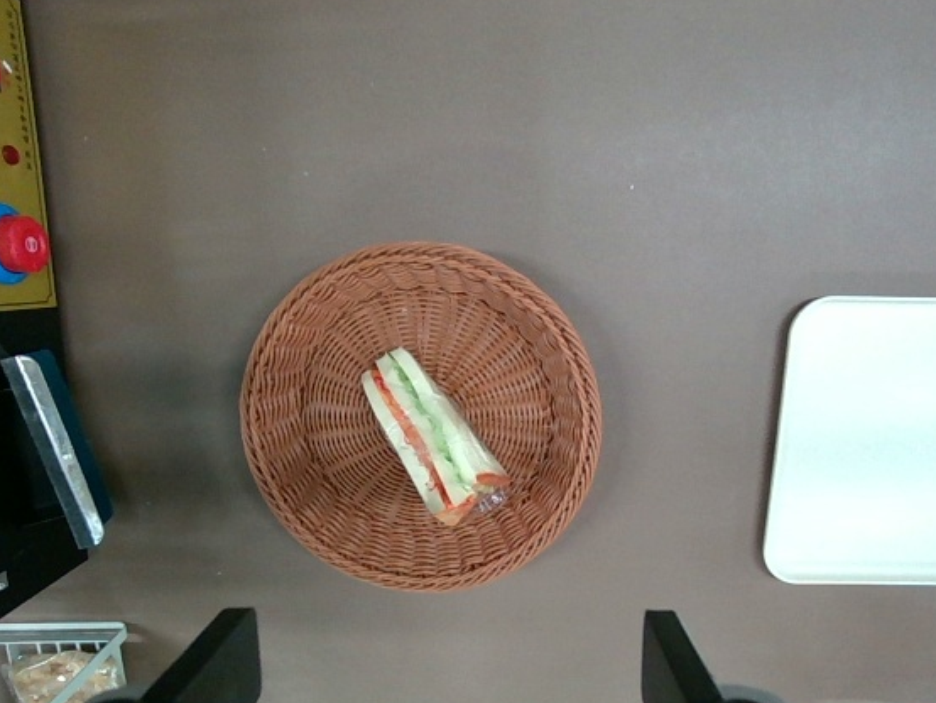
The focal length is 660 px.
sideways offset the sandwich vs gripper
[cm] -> left by 3.8 cm
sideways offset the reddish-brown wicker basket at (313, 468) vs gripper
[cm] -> left by 15.5 cm
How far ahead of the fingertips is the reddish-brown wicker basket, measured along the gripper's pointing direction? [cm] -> 41.3 cm
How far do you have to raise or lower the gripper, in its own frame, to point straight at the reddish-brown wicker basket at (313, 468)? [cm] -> down by 7.0 cm
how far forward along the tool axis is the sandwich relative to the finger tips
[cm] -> 32.6 cm
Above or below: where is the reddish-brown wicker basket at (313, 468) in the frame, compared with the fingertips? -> above
